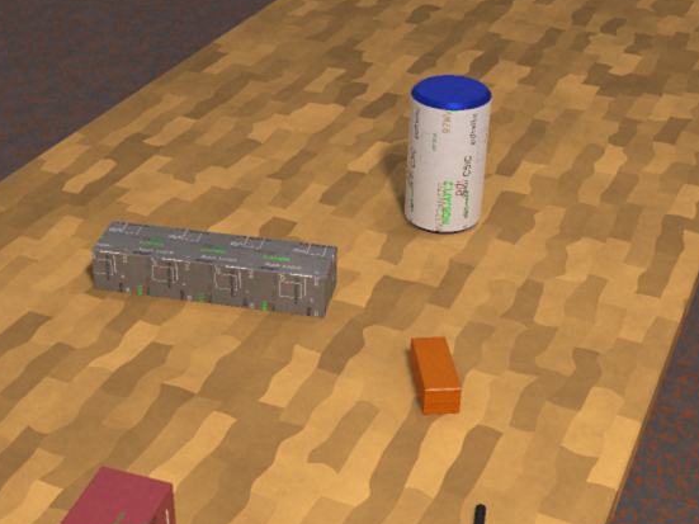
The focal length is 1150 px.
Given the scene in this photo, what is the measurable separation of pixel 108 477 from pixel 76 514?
29mm

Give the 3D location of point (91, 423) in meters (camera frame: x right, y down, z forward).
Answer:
(-0.174, 0.109, 0.765)

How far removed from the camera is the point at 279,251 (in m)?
0.890

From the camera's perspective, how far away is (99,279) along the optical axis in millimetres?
900

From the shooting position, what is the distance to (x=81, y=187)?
1.053 meters

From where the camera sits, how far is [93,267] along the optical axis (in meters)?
0.895

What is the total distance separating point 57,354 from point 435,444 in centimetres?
28.5

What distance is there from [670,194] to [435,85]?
0.845 feet

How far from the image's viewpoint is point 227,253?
88.6cm

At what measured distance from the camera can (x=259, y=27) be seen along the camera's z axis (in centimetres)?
141.9

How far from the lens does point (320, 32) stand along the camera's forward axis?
140.6cm

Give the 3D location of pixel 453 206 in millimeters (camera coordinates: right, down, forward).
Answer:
(87, -47, 973)

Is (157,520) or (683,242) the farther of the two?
(683,242)

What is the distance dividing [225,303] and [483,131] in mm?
258

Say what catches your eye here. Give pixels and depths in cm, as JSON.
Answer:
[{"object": "can", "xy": [447, 152], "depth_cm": 94.7}, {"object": "box", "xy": [435, 376], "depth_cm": 78.4}]

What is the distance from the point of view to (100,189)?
104.9cm
